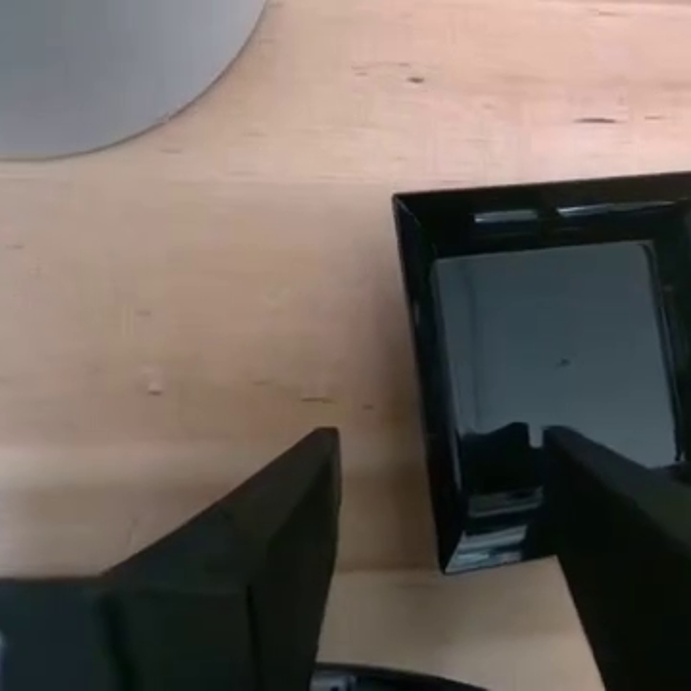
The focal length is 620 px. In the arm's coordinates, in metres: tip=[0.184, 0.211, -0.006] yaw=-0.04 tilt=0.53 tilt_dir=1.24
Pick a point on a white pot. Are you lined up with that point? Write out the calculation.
White pot: at (2, 77)
Going straight down, the gripper lands at: (446, 460)
Gap right in the image ≈ -0.070 m
Gap up in the image ≈ 0.056 m
Image right, in the arm's axes = (cos(yaw), sin(yaw)) = (cos(-0.04), sin(-0.04)) = (0.999, -0.040)
Image up, in the arm's axes = (-sin(yaw), cos(yaw)) = (0.040, 0.999)
Move = gap right × image right + gap up × image up = -0.070 × (0.999, -0.040) + 0.056 × (0.040, 0.999) = (-0.068, 0.059) m
New position = tip + move = (0.184, 0.211) + (-0.068, 0.059) = (0.116, 0.270) m
Length of the move = √((-0.068)² + 0.059²) = 0.090 m
Lined up (within 0.02 m)? 0.090 ≥ 0.02, so no
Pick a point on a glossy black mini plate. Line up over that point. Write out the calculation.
Glossy black mini plate: at (582, 325)
Going straight down, the gripper lands at: (446, 460)
Gap right in the image ≈ 0.025 m
Gap up in the image ≈ 0.025 m
Image right, in the arm's axes = (cos(yaw), sin(yaw)) = (cos(-0.04), sin(-0.04)) = (0.999, -0.040)
Image up, in the arm's axes = (-sin(yaw), cos(yaw)) = (0.040, 0.999)
Move = gap right × image right + gap up × image up = 0.025 × (0.999, -0.040) + 0.025 × (0.040, 0.999) = (0.026, 0.024) m
New position = tip + move = (0.184, 0.211) + (0.026, 0.024) = (0.210, 0.235) m
Length of the move = √(0.026² + 0.024²) = 0.035 m
Lined up already (within 0.02 m)? 0.035 ≥ 0.02, so no
